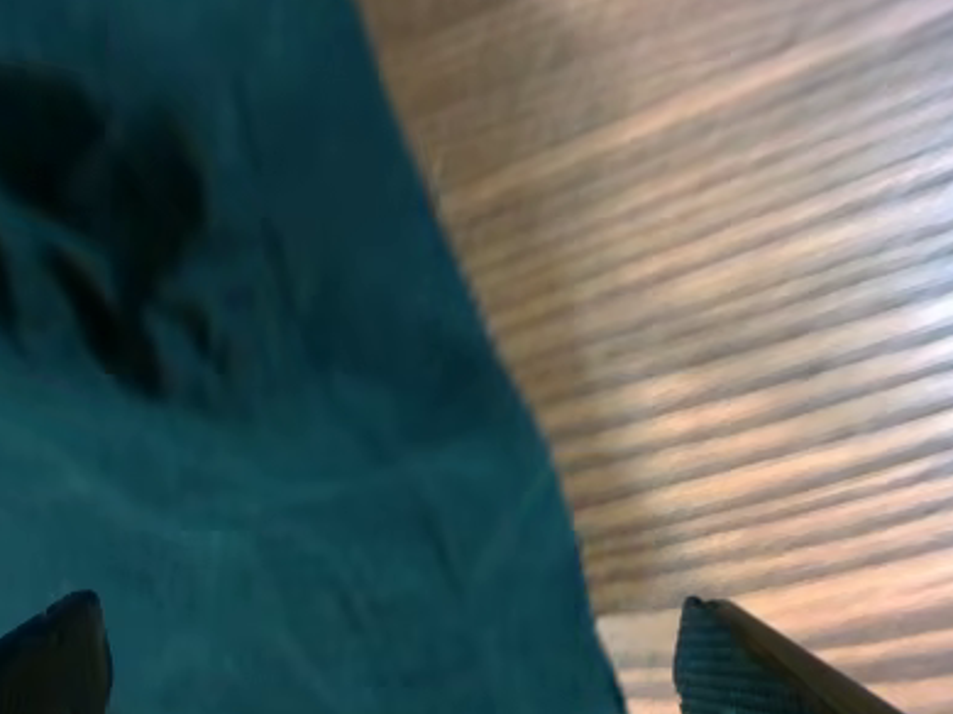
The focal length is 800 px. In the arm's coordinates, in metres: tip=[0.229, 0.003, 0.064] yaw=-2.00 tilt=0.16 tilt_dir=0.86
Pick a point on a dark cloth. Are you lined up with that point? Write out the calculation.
Dark cloth: pixel (57, 311)
Going straight down, the gripper lands at: (466, 381)
Gap right in the image: about -0.088 m
Gap up in the image: about 0.010 m
Image right, in the arm's axes = (cos(yaw), sin(yaw)) = (cos(-2.00), sin(-2.00)) = (-0.416, -0.909)
Image up, in the arm's axes = (-sin(yaw), cos(yaw)) = (0.909, -0.416)
Move = gap right * image right + gap up * image up = -0.088 * (-0.416, -0.909) + 0.010 * (0.909, -0.416) = (0.046, 0.076) m
New position = tip + move = (0.229, 0.003) + (0.046, 0.076) = (0.275, 0.079) m
Length of the move = sqrt(0.046^2 + 0.076^2) = 0.089 m
Lined up (within 0.02 m)? 0.089 >= 0.02, so no
